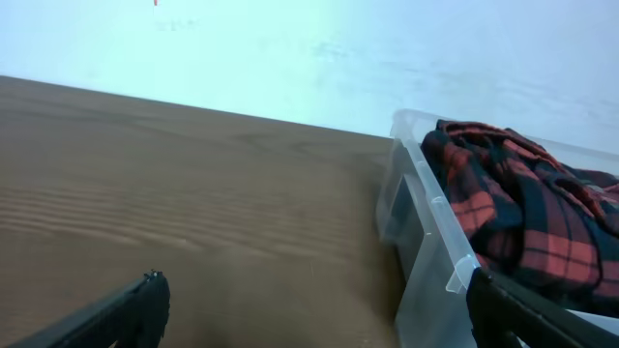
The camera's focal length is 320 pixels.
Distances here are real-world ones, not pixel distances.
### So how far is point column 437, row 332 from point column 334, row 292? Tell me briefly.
My estimate is 4.2 in.

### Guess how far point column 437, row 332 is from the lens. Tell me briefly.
Looks like 8.4 in.

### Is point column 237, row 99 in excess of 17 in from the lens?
yes

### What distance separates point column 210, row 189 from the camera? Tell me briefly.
Its depth is about 15.4 in.

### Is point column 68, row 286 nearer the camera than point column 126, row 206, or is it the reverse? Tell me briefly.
Point column 68, row 286 is nearer the lens.

